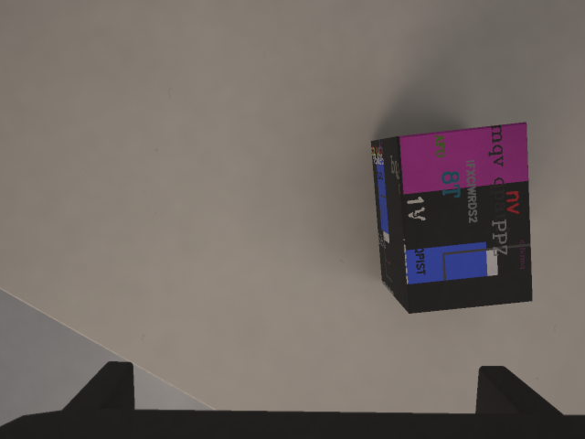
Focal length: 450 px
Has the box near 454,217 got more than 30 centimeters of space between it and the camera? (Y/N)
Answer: N
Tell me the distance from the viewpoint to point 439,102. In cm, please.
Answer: 22.4 centimeters
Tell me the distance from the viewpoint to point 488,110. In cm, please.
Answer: 22.5 centimeters
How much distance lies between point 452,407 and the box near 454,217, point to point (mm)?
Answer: 122 millimeters
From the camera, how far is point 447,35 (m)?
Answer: 0.220 meters
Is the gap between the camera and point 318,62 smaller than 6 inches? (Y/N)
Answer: N
